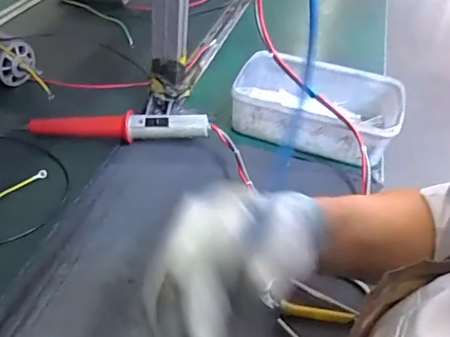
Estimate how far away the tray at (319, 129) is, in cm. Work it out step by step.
Edge pixels: (235, 78), (398, 135)
Physical span ~ 24.7 cm
Apparent span = sqrt((398 - 235)**2 + (135 - 78)**2) = 173 px
Focal length ~ 470 px
Distance = focal length * physical span / apparent span = 470 * 24.7 / 173 = 67.1 cm
